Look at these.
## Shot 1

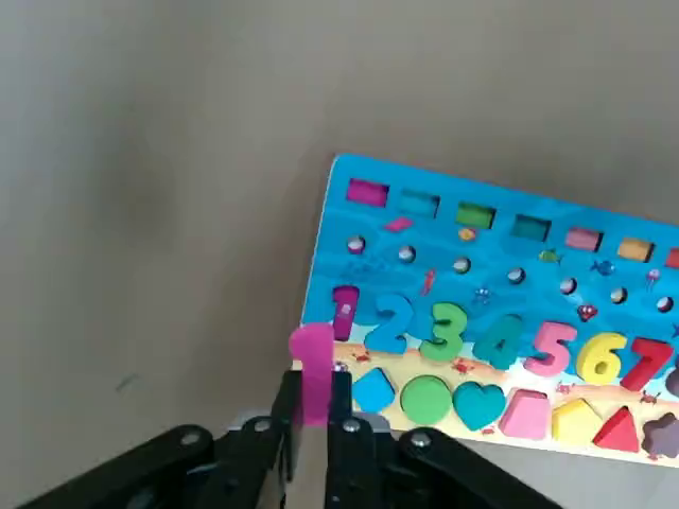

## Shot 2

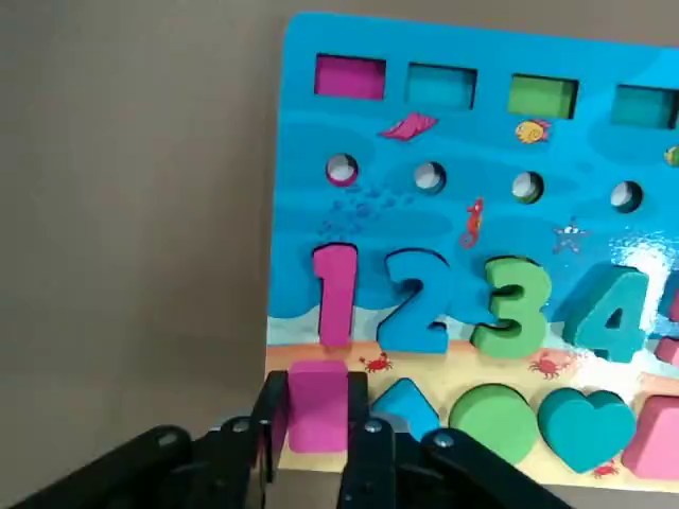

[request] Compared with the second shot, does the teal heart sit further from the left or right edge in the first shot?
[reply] right
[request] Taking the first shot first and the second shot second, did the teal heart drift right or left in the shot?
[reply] right
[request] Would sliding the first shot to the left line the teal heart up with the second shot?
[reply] no
